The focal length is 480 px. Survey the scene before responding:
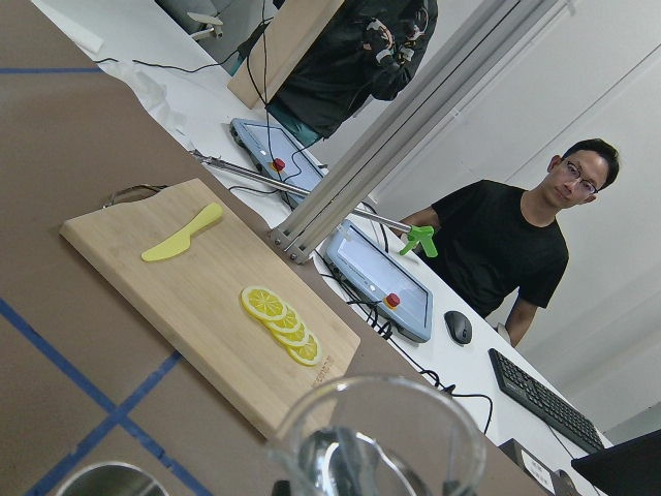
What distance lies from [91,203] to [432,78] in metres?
0.429

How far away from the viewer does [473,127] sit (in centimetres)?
241.8

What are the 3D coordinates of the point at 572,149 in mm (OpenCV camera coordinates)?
(846, -341, 1676)

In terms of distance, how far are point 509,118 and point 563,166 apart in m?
0.813

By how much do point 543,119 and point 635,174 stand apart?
51.5cm

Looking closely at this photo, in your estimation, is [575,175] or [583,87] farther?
[583,87]

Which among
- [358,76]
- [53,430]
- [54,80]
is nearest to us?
[53,430]

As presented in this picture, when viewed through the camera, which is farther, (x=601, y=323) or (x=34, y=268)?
(x=601, y=323)

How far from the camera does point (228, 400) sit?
474 mm

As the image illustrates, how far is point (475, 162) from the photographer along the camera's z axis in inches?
97.42

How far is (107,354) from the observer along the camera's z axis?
16.65 inches

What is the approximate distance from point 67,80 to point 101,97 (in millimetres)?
47

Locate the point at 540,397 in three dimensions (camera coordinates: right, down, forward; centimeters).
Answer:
(55.9, 40.4, 127.8)

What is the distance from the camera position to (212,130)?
3.567 feet

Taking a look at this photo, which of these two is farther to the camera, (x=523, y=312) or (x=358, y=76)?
(x=523, y=312)

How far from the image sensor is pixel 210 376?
0.473 m

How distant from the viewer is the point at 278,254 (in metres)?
0.698

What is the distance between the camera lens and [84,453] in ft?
1.167

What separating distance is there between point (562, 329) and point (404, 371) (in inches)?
89.09

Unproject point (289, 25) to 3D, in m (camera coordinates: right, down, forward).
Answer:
(-0.108, -0.568, 1.226)

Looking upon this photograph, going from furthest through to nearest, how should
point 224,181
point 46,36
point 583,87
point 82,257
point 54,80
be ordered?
point 583,87
point 224,181
point 46,36
point 54,80
point 82,257

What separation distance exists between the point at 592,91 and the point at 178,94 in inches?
77.26

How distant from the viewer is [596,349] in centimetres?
242.2
